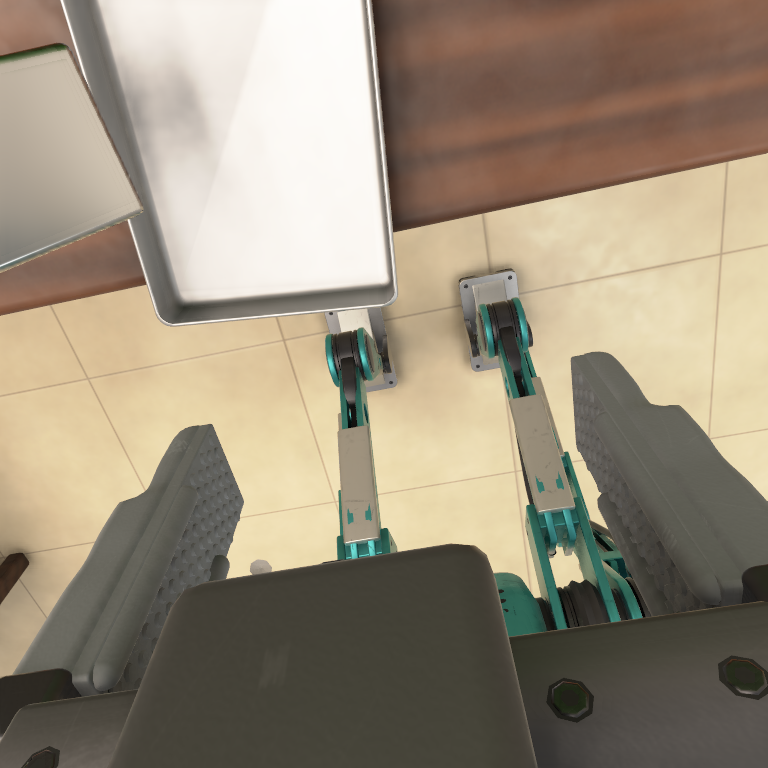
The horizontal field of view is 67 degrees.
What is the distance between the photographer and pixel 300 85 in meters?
0.343

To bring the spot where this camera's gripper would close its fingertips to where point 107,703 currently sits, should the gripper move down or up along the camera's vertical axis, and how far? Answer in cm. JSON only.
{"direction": "down", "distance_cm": 2.7}

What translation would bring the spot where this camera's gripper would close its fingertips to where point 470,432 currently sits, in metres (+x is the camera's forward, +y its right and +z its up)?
(1.186, 0.198, -0.099)

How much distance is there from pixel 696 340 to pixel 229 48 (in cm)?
118.0

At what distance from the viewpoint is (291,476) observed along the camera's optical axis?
140.2 centimetres

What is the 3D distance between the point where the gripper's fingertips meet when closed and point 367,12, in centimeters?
25.2

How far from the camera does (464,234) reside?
1126 mm

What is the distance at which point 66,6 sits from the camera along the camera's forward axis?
0.981 feet

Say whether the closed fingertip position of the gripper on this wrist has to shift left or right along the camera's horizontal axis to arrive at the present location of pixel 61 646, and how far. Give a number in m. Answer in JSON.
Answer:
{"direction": "left", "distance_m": 0.056}

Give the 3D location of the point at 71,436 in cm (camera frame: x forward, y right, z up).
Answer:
(134.6, -72.8, -12.2)

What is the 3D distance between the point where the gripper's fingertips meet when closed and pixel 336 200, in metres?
0.257

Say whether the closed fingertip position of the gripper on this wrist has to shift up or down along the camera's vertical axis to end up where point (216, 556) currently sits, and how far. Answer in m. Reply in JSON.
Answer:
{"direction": "down", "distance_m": 0.029}

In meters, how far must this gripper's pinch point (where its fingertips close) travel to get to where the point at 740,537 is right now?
0.088

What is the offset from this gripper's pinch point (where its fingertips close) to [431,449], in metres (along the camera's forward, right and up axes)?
(1.208, 0.109, -0.141)

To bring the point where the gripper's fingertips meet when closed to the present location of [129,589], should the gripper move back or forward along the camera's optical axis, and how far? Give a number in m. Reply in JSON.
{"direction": "back", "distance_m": 0.052}

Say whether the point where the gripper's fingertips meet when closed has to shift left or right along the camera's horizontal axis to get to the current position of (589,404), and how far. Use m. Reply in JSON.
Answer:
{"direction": "right", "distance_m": 0.045}

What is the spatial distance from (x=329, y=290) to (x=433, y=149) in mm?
114

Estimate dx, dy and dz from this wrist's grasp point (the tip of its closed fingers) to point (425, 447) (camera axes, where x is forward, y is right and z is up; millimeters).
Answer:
(1206, 95, -136)

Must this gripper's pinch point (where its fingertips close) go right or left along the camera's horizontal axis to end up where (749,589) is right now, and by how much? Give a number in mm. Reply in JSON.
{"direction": "right", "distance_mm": 47}

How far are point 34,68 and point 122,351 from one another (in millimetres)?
1109
